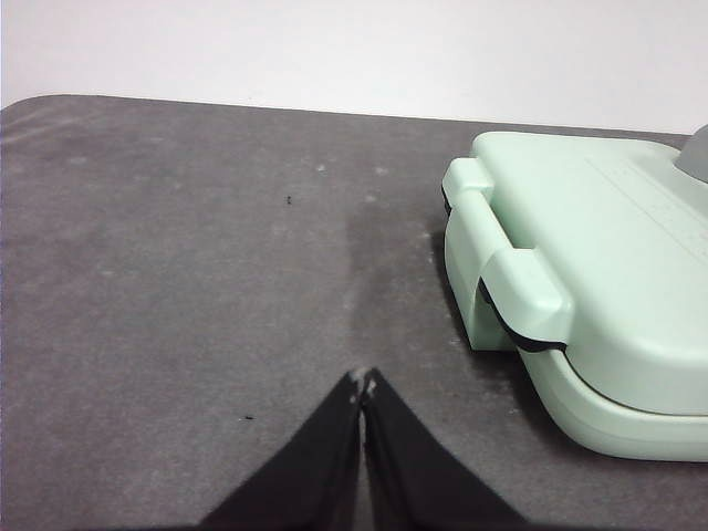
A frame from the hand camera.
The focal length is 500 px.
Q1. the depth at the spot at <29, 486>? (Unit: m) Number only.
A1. 0.214

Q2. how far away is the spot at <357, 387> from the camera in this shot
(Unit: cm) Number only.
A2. 10.9

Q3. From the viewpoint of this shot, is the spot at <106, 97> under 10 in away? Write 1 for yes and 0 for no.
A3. 0

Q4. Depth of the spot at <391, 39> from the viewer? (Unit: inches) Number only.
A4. 25.6

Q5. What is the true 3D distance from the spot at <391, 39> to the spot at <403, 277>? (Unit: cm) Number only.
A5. 41.3

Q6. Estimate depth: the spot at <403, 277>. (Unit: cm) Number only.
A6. 36.8

